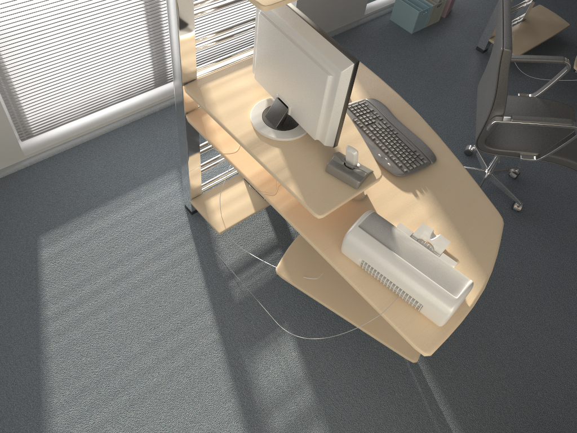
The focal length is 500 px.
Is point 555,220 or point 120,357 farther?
point 555,220

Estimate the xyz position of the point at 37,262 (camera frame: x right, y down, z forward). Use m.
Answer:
(-1.25, 0.23, 2.48)

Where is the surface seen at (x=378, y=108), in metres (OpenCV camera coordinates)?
(0.42, -0.50, 2.31)

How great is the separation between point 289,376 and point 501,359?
1.05 meters

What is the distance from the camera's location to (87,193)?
2.77 metres

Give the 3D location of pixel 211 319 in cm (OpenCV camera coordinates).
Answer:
(-37, 50, 240)

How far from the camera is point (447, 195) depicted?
2055 millimetres

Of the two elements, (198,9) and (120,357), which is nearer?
(120,357)

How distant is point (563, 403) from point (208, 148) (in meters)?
2.09

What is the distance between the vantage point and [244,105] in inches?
79.5

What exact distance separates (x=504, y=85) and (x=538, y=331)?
4.10ft

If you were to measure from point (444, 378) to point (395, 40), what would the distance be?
2.75 meters

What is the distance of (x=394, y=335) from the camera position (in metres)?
2.15

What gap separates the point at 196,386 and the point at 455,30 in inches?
140

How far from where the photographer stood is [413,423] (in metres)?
2.21

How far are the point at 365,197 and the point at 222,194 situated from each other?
0.96 meters

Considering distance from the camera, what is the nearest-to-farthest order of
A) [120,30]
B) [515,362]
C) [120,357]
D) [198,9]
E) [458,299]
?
[458,299]
[120,357]
[515,362]
[120,30]
[198,9]

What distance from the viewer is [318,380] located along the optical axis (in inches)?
89.6

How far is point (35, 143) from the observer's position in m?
2.88

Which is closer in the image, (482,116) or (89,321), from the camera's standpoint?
(89,321)

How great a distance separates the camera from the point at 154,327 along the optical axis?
2.34m

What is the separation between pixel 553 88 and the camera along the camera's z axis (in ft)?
12.7

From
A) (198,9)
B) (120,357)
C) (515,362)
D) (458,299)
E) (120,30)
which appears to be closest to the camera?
(458,299)
